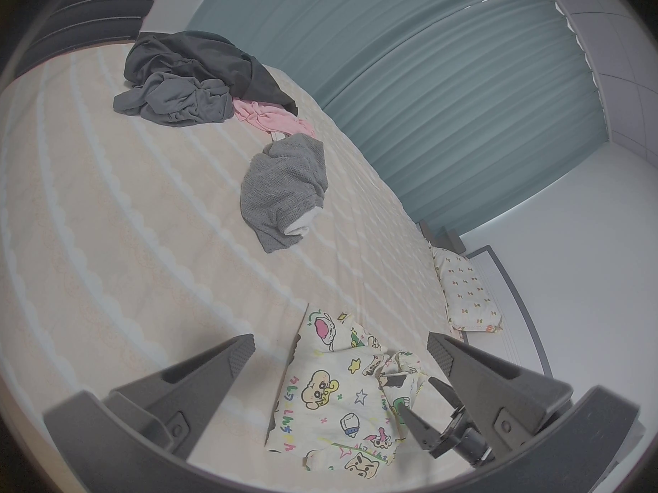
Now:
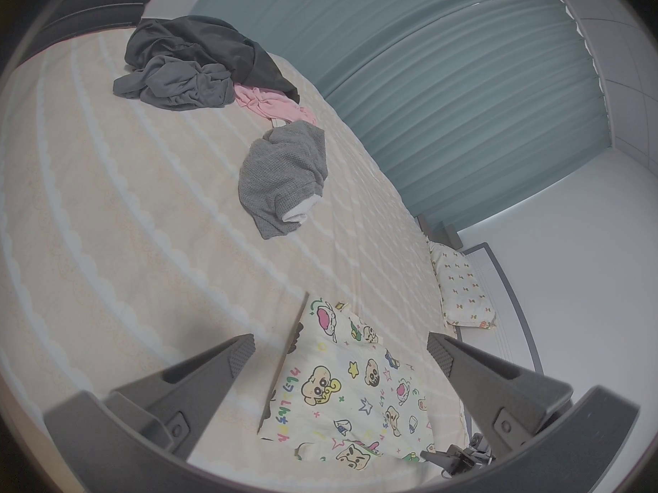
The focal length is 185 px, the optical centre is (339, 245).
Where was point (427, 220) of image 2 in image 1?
[429, 226]
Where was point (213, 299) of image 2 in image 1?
[218, 314]
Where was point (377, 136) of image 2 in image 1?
[376, 144]
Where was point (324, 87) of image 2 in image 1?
[322, 98]
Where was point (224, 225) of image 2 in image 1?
[227, 240]
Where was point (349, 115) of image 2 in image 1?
[347, 124]
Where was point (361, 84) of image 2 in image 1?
[358, 93]
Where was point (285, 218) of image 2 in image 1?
[287, 231]
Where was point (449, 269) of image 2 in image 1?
[453, 274]
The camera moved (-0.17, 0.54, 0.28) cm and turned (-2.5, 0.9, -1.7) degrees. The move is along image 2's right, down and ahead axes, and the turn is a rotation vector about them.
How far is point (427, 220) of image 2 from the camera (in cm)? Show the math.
Match in image 1: (429, 226)
Lens distortion: small
Without the rotation = (429, 226) rotated by (2.5, -0.9, 1.7) degrees = (427, 221)
Parallax in y = 221 - 220 = 1 px, too small to triangulate
Estimated depth ≈ 172.9 cm
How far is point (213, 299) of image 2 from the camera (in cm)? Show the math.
Match in image 1: (218, 314)
Lens distortion: too large to triangulate
Estimated depth ≈ 16.9 cm
